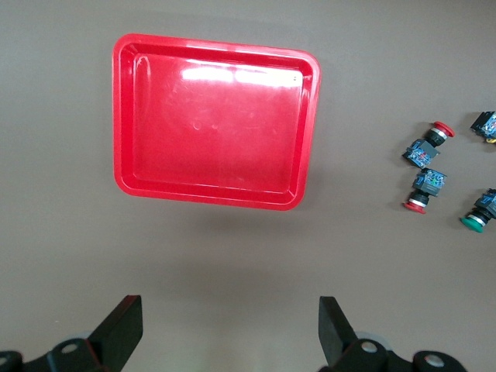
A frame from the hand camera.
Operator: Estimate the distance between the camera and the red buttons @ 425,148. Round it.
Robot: 50 centimetres.
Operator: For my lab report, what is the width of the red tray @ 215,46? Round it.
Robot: 33 centimetres or so.
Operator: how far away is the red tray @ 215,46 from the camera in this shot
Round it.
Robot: Estimated at 47 centimetres.
